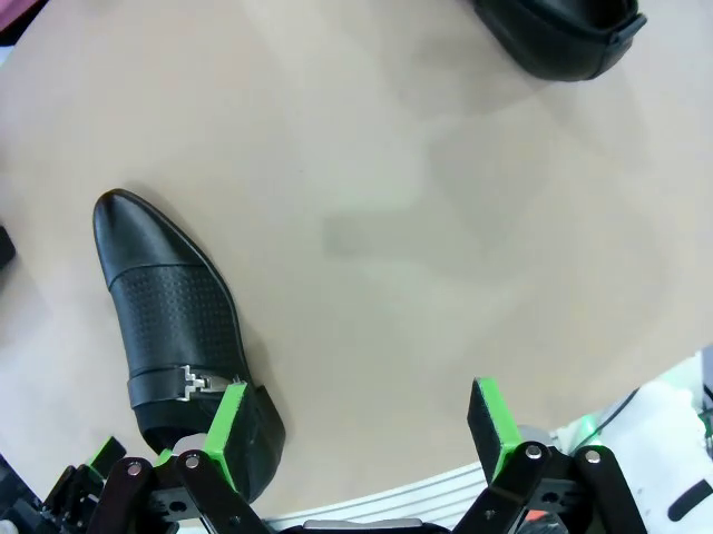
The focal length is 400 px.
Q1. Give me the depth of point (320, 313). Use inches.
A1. 12.2 inches

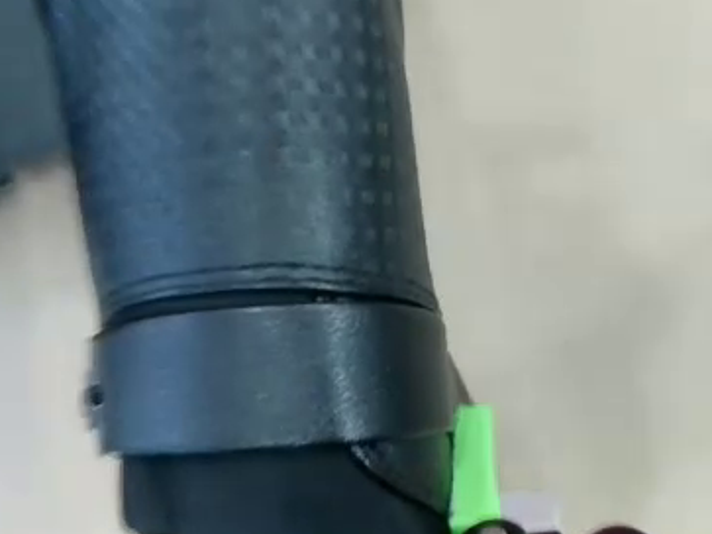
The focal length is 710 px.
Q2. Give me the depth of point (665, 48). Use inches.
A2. 13.0 inches

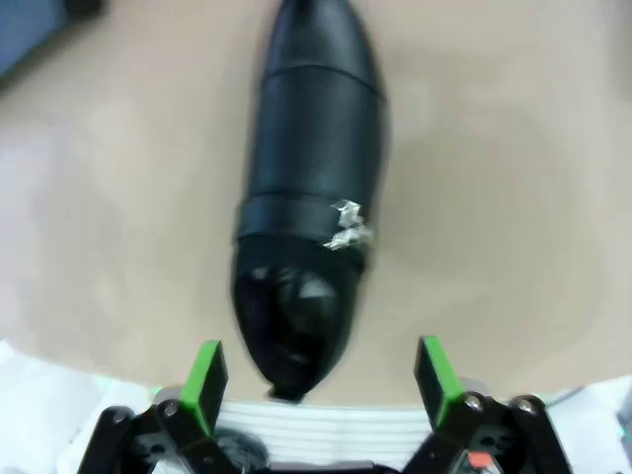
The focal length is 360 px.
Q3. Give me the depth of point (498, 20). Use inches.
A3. 7.5 inches

